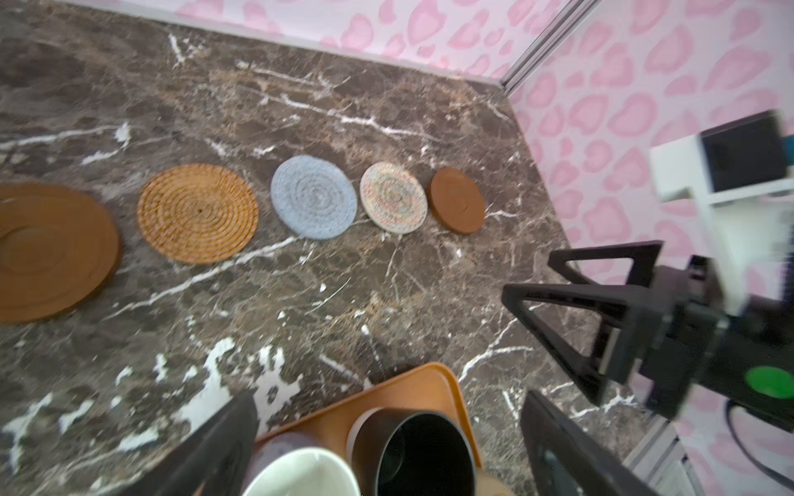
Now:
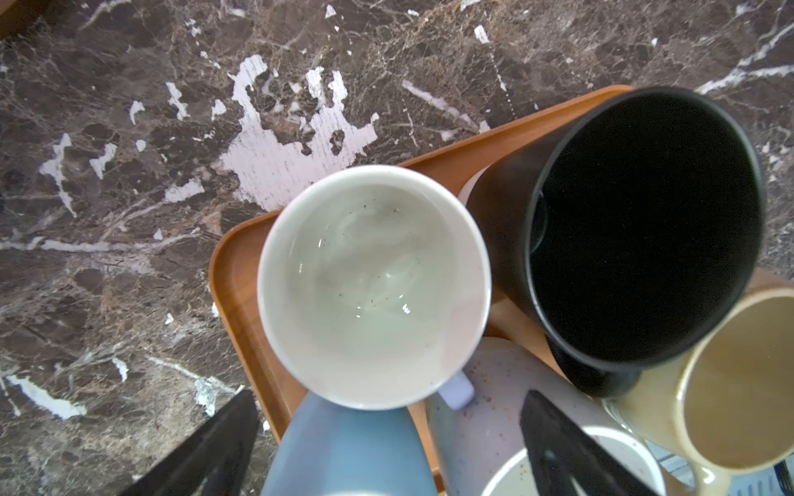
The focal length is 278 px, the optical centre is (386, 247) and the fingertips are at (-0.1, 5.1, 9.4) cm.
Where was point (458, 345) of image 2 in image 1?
out of view
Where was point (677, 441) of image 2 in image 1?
out of view
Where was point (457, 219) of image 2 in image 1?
[343, 477]
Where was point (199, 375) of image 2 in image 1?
out of view
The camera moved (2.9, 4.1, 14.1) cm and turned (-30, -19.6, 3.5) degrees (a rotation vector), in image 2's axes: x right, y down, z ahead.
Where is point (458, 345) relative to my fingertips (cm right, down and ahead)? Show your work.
Same point in image 1: out of view, so can't triangulate
Depth ≈ 11.0 cm
Right of the camera ≈ 2.8 cm
Down from the camera ≈ 3.6 cm
Offset = (right, down, depth) − fingertips = (2.8, 3.6, 11.0) − (-0.1, 5.1, 9.4) = (2.9, -1.5, 1.6) cm
Would the fingertips close on that exact spot? no
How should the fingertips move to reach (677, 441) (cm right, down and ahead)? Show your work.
Same point in image 1: out of view, so can't triangulate
Depth ≈ 12.3 cm
Right of the camera ≈ 12.9 cm
Down from the camera ≈ 8.0 cm
Offset = (right, down, depth) − fingertips = (12.9, 8.0, 12.3) − (-0.1, 5.1, 9.4) = (13.0, 2.9, 2.9) cm
Would the fingertips close on that exact spot? no
